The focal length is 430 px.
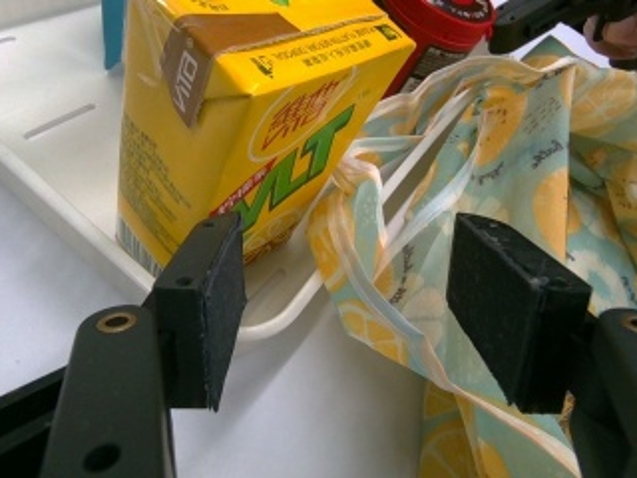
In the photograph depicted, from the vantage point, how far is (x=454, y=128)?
0.21m

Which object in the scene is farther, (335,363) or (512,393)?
(335,363)

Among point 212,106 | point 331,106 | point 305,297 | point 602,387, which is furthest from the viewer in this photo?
point 305,297

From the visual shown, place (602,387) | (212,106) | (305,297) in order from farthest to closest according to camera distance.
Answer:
(305,297) > (212,106) > (602,387)

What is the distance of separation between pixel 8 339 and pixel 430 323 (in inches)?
5.62

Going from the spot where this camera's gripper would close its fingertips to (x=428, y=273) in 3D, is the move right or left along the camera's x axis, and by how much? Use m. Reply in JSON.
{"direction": "right", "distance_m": 0.034}

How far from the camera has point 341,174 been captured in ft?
0.53

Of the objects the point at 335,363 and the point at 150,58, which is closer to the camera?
the point at 150,58

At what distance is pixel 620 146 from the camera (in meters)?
0.29

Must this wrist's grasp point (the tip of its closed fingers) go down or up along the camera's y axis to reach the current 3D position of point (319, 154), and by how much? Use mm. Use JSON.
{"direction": "up", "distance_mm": 30}

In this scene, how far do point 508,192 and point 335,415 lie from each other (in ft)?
0.38

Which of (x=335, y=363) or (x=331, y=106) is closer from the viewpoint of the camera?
(x=331, y=106)

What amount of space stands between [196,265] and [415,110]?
17.6 cm

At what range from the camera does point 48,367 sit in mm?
143

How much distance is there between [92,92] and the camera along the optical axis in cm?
20.6

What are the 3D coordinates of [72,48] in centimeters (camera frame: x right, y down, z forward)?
(-12.6, -9.7, 21.5)

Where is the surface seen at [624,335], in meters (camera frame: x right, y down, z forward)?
(0.045, 0.014, 0.064)

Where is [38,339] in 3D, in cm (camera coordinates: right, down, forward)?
(-9.7, 3.5, 14.6)

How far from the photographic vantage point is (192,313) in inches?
2.75

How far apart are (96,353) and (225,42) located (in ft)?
0.21

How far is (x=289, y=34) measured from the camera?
99 millimetres

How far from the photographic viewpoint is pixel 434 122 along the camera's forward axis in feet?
0.74

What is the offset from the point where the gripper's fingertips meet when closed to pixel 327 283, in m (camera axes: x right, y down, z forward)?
(-0.003, 0.013, 0.033)

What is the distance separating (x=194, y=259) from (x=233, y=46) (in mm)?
46

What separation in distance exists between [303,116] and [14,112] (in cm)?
15.2

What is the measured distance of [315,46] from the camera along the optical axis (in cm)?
10.1

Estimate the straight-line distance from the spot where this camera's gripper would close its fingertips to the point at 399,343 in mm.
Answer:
40
